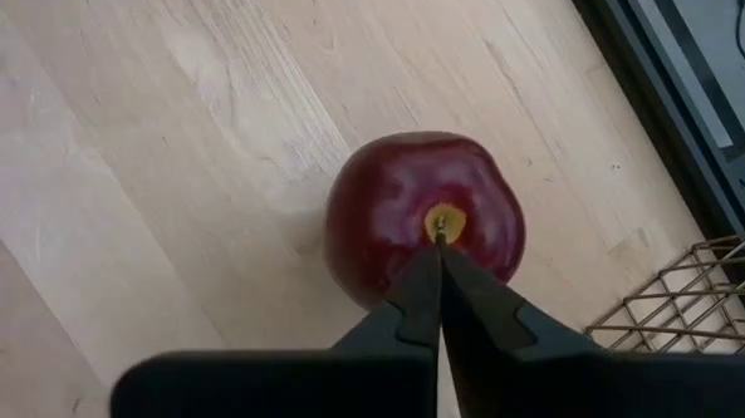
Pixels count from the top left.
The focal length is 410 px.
What is the fingertip distance to the dark red apple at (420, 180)?
[1] 3 centimetres
[2] 10 centimetres
[3] 5 centimetres
-> 1
